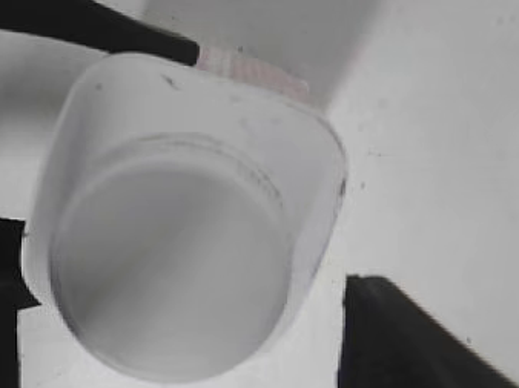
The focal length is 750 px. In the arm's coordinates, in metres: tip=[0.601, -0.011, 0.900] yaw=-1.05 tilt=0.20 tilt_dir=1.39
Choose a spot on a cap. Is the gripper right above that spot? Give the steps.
Cap: at (168, 267)
Spot straight below the gripper: (180, 333)
Offset right in the picture ≈ -0.002 m
Offset up in the picture ≈ 0.011 m
Picture right, in the arm's axes = (cos(yaw), sin(yaw)) = (cos(-1.05), sin(-1.05)) = (0.498, -0.867)
Picture up, in the arm's axes = (-sin(yaw), cos(yaw)) = (0.867, 0.498)
Move = offset right * picture right + offset up * picture up = -0.002 * (0.498, -0.867) + 0.011 * (0.867, 0.498) = (0.009, 0.007) m
New position = tip + move = (0.601, -0.011) + (0.009, 0.007) = (0.610, -0.004) m
Length of the move = sqrt(0.009^2 + 0.007^2) = 0.011 m
Lined up (within 0.02 m)? 0.011 < 0.02, so yes
